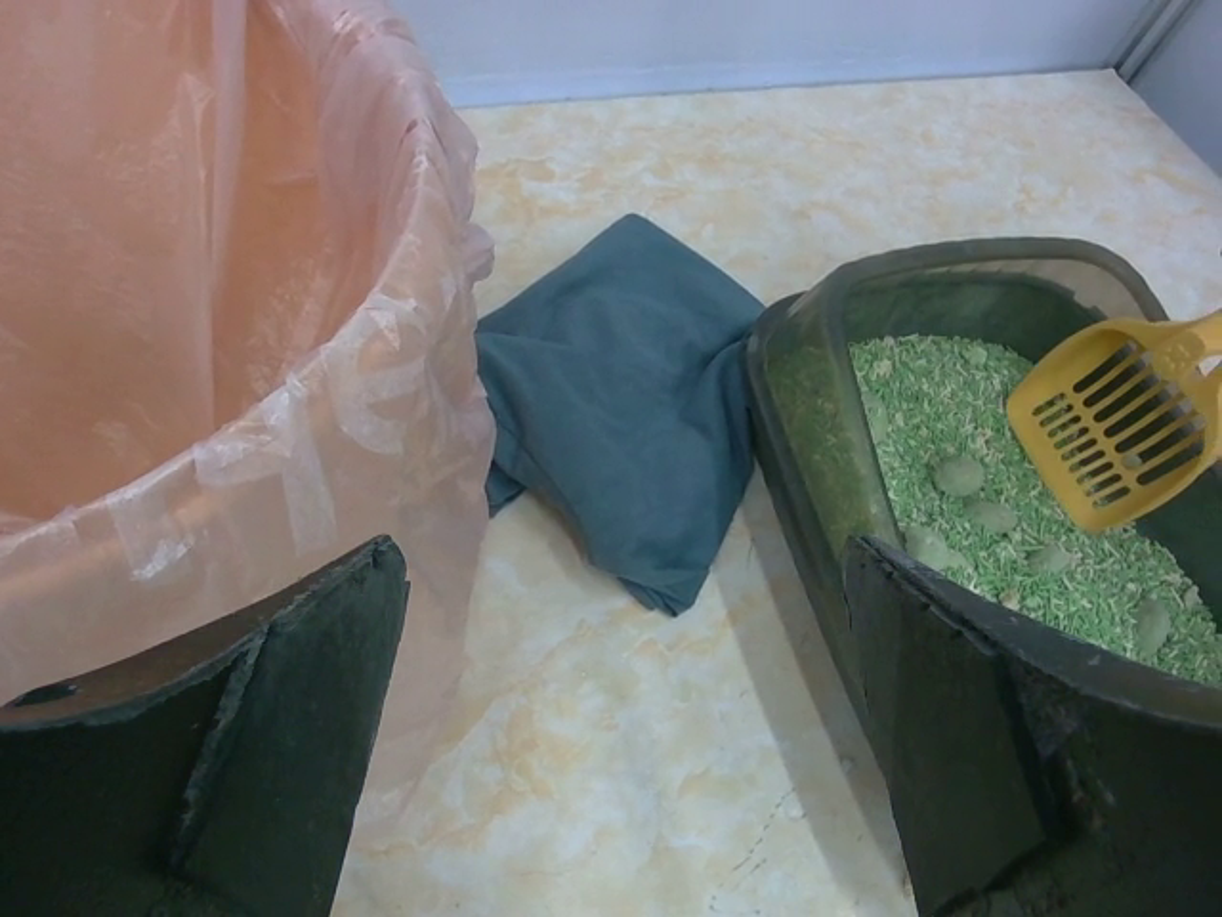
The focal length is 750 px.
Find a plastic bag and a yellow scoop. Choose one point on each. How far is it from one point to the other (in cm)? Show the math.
Plastic bag: pixel (243, 253), depth ≈ 31.3 cm
Yellow scoop: pixel (1114, 419), depth ≈ 40.3 cm
Offset in the image plane ≈ 43.3 cm
Depth offset = 40.3 − 31.3 = 9.0 cm
Total distance = √(offset in the image plane² + depth offset²) = √(43.3² + 9.0²) = 44.2 cm
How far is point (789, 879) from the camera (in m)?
0.343
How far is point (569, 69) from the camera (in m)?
0.625
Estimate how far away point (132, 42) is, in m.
0.259
